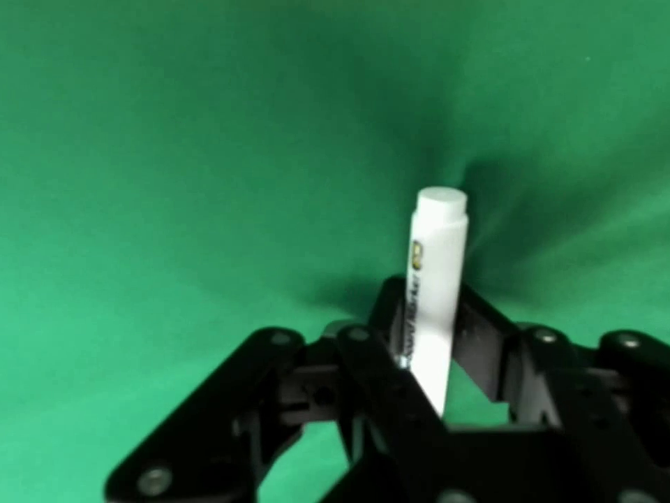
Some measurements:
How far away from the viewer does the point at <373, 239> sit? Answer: about 6.4 inches
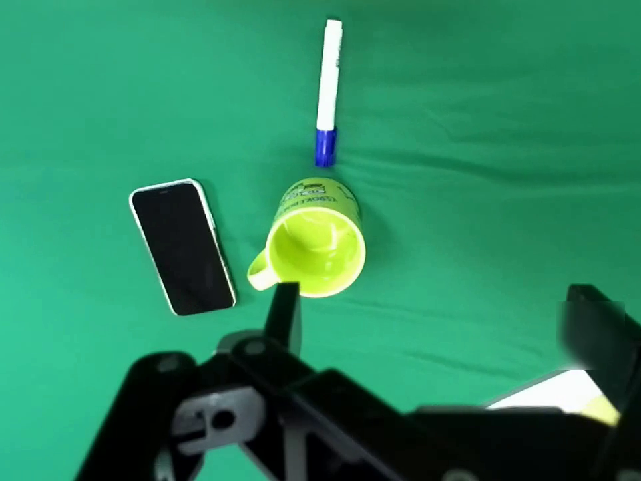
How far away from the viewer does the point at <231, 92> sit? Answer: about 18.3 inches
